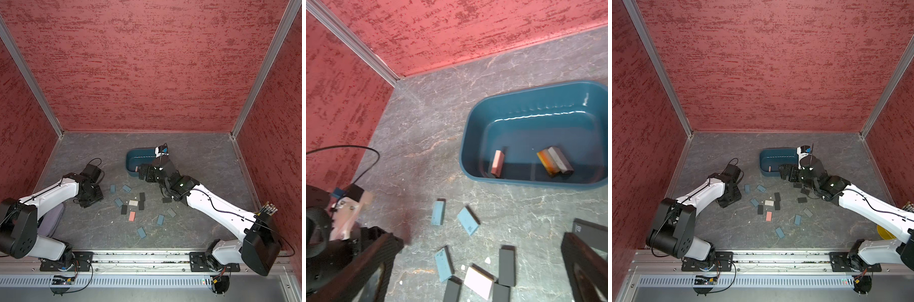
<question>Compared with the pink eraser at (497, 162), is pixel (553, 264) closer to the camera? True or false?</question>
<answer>True.</answer>
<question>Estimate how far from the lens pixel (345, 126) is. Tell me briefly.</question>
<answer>Around 25.5 inches.</answer>
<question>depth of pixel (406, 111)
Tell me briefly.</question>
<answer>Looks like 23.8 inches.</answer>
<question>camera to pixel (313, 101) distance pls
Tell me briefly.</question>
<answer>Approximately 22.6 inches.</answer>
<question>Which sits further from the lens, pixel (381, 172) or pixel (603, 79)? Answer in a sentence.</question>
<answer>Pixel (381, 172), it's more distant.</answer>
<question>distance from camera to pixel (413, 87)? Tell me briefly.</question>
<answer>Depth: 25.5 inches.</answer>
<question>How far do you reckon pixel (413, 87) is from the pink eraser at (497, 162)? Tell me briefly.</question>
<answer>18.7 inches or so.</answer>
